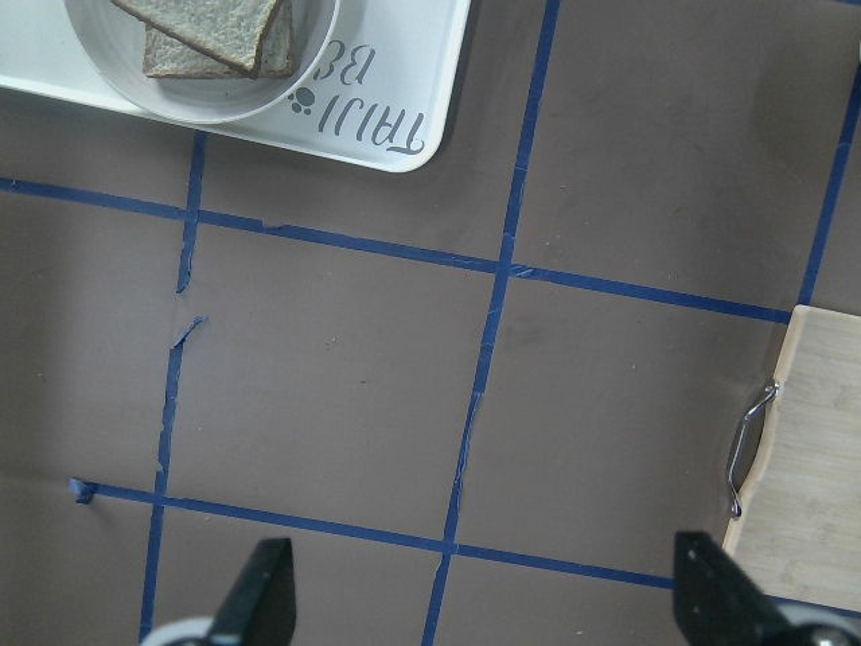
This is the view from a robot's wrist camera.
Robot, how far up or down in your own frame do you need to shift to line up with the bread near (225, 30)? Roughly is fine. Up by 23 cm.
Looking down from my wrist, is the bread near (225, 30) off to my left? Yes.
